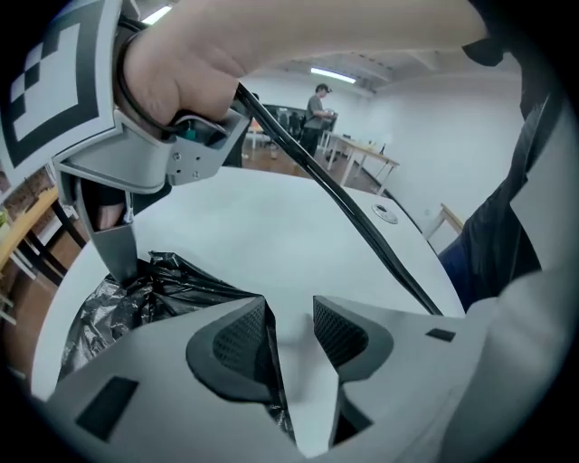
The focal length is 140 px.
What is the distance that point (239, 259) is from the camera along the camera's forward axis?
13.4 centimetres

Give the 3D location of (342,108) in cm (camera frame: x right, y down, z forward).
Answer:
(184.4, -400.2, 346.7)

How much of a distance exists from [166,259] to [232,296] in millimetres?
77

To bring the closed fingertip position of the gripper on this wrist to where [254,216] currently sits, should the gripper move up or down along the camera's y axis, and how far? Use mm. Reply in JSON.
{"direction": "up", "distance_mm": 69}

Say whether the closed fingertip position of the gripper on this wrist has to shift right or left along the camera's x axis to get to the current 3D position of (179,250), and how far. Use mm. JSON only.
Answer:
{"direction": "left", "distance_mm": 121}

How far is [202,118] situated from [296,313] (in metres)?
0.172

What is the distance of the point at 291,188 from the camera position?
0.254 metres

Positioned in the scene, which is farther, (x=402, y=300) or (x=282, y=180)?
(x=282, y=180)

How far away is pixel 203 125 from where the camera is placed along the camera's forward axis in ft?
0.259

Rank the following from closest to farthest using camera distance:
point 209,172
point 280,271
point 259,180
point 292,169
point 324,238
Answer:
point 209,172 → point 280,271 → point 324,238 → point 259,180 → point 292,169

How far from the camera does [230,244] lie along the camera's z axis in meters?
0.144

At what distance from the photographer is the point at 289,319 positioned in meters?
0.101

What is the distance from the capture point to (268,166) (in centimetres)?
244.7

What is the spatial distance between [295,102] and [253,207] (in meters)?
5.743

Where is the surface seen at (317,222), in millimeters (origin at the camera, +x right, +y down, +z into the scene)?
(44, -8, 196)

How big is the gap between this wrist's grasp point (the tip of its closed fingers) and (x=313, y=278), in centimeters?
2.9

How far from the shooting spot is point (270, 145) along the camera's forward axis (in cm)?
382.3

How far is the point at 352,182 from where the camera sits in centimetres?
267.9

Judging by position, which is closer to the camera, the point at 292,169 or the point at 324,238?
the point at 324,238

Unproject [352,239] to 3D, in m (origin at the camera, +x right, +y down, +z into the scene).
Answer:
(0.094, 0.016, 0.185)

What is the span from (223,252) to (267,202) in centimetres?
10.7

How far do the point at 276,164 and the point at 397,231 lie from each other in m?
2.769

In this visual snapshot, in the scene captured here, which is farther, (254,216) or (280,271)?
(254,216)

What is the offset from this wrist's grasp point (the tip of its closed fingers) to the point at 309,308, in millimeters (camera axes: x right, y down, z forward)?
(12, 18, 0)

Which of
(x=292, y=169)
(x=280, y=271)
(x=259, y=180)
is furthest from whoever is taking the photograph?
(x=292, y=169)

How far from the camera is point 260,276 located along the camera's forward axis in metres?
0.125

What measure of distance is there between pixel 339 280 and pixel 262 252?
0.088 m
